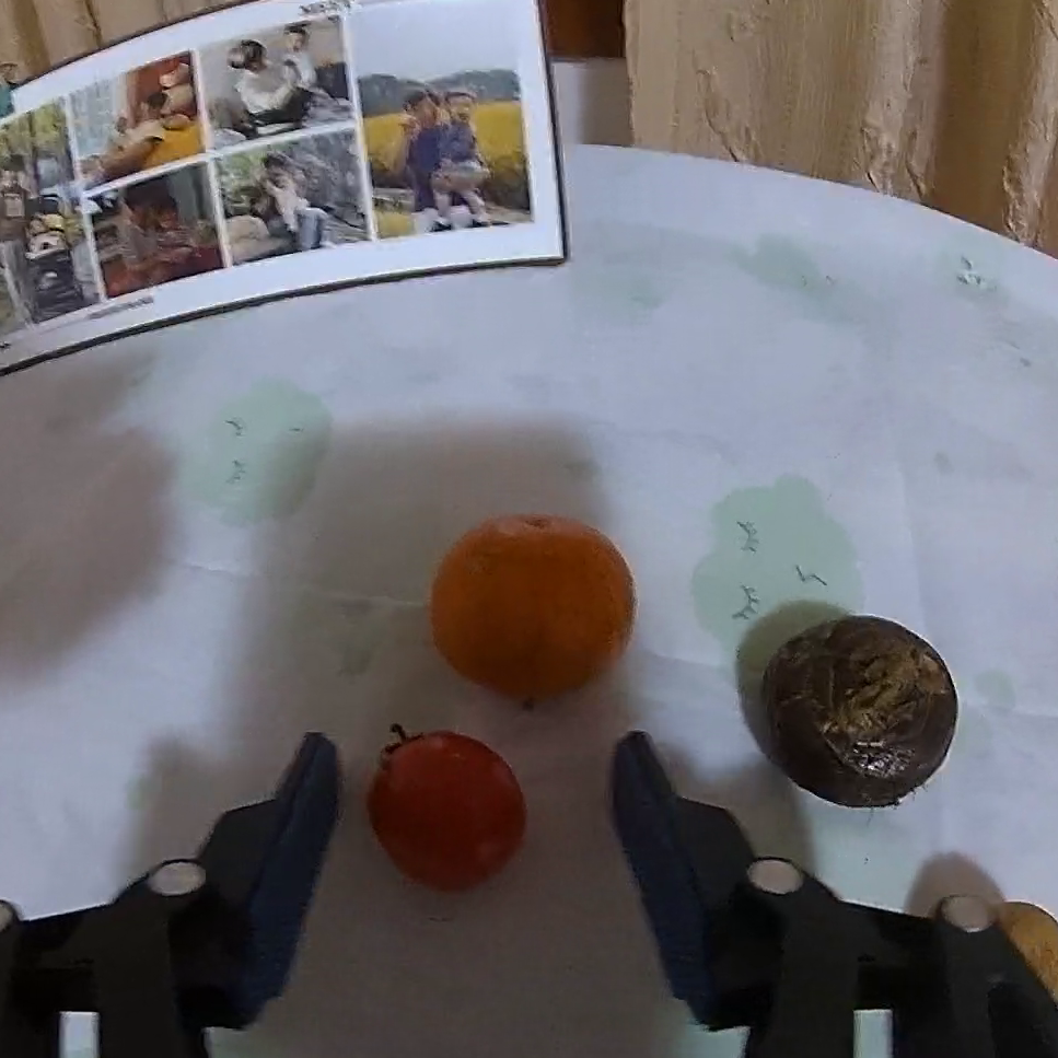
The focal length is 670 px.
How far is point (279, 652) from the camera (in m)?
0.15
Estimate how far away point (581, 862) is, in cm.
11.5
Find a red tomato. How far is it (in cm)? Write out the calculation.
Pixel: (443, 800)
Endpoints: (372, 783), (521, 838)
Size in the image = sqrt((521 - 372)^2 + (838 - 783)^2) = 159 px
Physical size ≈ 2.7 cm
Depth = focal length * physical size / size in the image = 670 * 2.7 / 159 = 11.4 cm
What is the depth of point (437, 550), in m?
0.17
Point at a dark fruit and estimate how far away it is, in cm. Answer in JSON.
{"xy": [857, 696], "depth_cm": 10.7}
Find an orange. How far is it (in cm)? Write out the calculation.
Pixel: (534, 597)
Endpoints: (430, 608), (635, 608)
Size in the image = 635 - 430 = 205 px
Physical size ≈ 3.8 cm
Depth = focal length * physical size / size in the image = 670 * 3.8 / 205 = 12.4 cm
